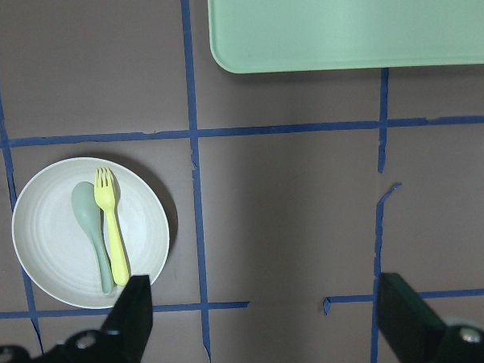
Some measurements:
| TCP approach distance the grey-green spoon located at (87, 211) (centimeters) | 30.1 |
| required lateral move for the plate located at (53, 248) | left |
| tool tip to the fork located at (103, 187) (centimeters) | 35.0 |
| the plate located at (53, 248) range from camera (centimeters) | 49.6 |
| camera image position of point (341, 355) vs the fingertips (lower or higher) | lower |
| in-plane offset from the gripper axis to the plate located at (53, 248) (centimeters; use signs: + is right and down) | -25.9, 10.3 |
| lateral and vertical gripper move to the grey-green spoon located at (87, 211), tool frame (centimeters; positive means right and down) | -20.3, 4.9 |
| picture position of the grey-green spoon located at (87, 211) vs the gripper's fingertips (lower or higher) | higher |
